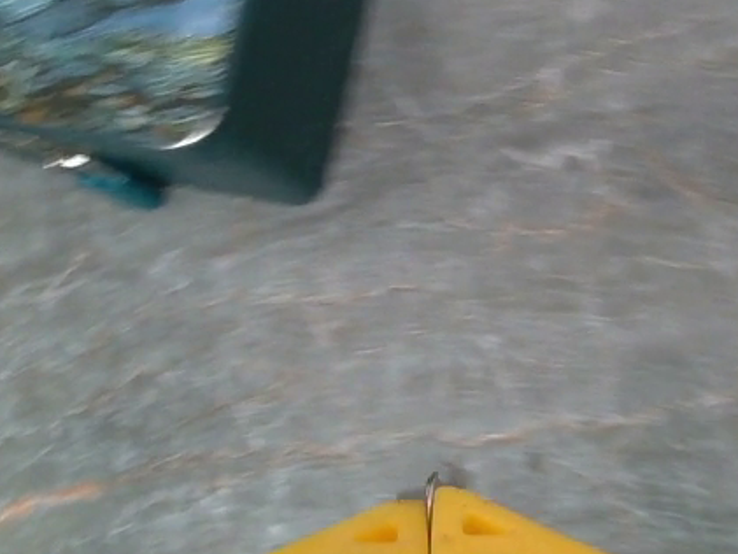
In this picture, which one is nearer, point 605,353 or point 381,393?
point 605,353

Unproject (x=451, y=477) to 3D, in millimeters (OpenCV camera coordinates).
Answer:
(28, 67, 229)

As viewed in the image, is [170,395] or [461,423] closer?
[461,423]

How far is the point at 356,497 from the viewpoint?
0.241 meters

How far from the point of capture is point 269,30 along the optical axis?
20.9 centimetres

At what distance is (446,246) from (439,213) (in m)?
0.013

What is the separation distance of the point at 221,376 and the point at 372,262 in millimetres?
74

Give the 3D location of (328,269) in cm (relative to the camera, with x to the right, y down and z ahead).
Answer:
(-1.5, -0.3, 25.9)

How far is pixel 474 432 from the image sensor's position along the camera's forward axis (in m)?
0.228

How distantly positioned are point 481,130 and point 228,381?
0.134 meters

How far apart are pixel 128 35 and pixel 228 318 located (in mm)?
109

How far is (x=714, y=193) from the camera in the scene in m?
0.209

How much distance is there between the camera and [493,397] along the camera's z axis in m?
0.227

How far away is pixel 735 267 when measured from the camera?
0.204m

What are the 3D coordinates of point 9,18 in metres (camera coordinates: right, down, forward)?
(-0.118, -0.085, 0.234)

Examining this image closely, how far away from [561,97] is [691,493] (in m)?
0.136

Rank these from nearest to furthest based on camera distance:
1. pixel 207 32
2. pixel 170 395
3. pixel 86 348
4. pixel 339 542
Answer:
pixel 339 542 → pixel 207 32 → pixel 170 395 → pixel 86 348

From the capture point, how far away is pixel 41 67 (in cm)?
22.5

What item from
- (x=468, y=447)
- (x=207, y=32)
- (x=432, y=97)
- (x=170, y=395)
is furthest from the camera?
(x=170, y=395)

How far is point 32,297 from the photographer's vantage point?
31.4cm

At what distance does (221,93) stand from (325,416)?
11.8 centimetres

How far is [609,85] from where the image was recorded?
22.8 centimetres

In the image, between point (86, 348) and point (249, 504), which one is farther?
point (86, 348)
